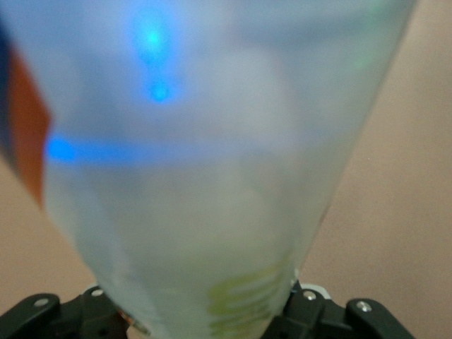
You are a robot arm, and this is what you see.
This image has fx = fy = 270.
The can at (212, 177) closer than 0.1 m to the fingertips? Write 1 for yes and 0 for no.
1
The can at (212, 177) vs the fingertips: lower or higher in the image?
higher
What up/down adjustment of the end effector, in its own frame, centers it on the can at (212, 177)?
up by 0.057 m
